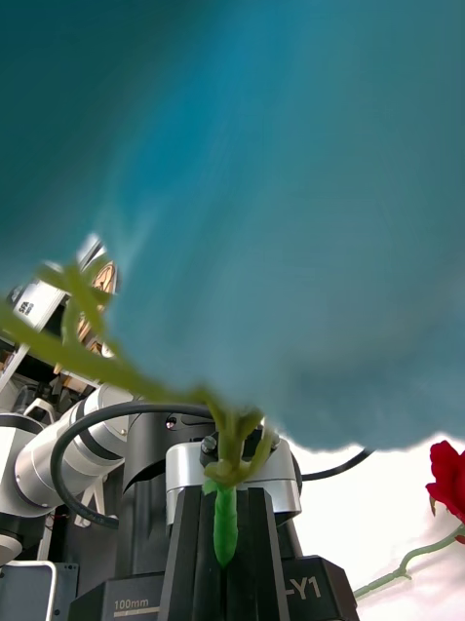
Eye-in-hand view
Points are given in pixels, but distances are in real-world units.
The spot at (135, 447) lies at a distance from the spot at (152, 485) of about 3 centimetres.
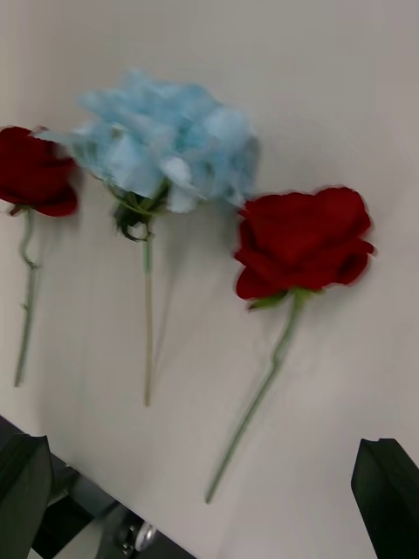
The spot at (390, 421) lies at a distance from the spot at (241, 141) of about 23 centimetres.
